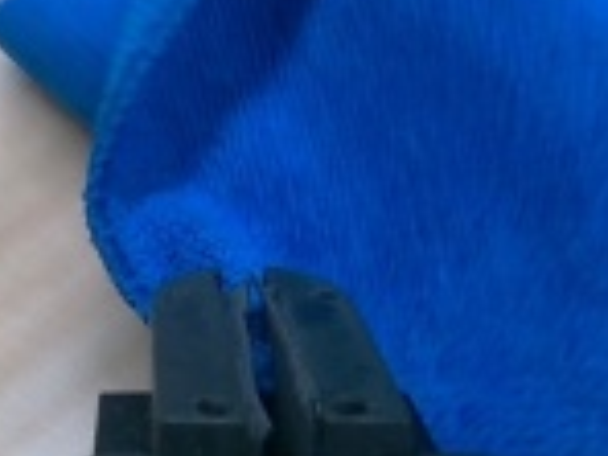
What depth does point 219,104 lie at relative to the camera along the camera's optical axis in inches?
5.53

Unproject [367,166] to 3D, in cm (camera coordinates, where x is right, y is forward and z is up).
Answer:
(0.9, 13.7, 0.9)

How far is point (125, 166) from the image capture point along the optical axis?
130mm

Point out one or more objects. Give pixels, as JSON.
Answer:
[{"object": "blue cloth", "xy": [597, 191]}]

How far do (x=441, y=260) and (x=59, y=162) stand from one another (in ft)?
0.232

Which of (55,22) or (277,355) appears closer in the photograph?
(277,355)

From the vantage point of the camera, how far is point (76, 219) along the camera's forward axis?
0.497ft

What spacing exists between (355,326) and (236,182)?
0.053m

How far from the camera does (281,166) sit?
141mm

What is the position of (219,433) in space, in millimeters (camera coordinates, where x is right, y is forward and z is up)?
(-7, 77, -18)

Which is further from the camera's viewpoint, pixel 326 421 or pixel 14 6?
pixel 14 6

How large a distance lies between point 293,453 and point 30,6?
0.108m

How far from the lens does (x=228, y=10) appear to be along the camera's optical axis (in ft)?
0.455

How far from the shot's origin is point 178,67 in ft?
0.440

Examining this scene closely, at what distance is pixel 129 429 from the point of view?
87 millimetres

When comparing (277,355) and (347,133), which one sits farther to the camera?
(347,133)

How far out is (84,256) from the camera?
5.79 inches
